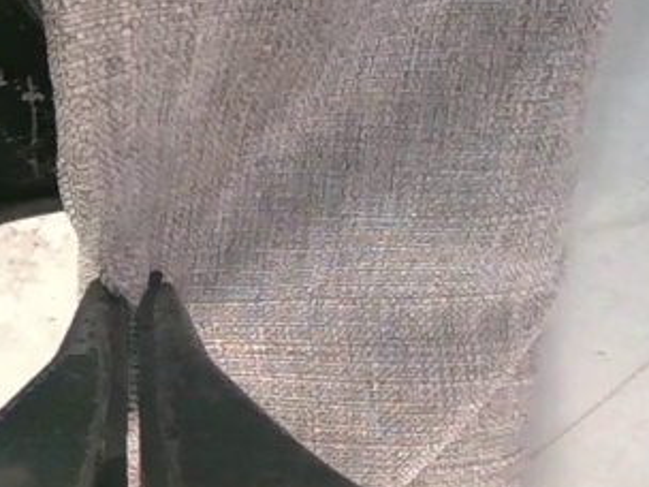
Query: How far do you reckon pixel (180, 137) is from pixel (244, 456)?
a. 6cm b. 11cm
Result: a.
Query: Say the depth of pixel (577, 105).
a. 6cm b. 16cm c. 10cm d. 27cm
Result: b.
Query: Give me the depth of pixel (244, 456).
a. 8cm b. 5cm c. 14cm
Result: a.
Query: Next: pixel (624, 45) or pixel (75, 470), which is closer to the camera?
a. pixel (75, 470) b. pixel (624, 45)
Result: a.
Query: how much further is pixel (645, 122) than pixel (180, 137) from the cam
a. 4cm b. 9cm
Result: a.
Query: If I'm looking through this camera, how far away is pixel (248, 99)?
a. 6cm b. 14cm
Result: b.
Query: Not the pixel distance, the real one: how far is pixel (75, 470) from pixel (248, 99)?
a. 7cm b. 5cm
Result: a.
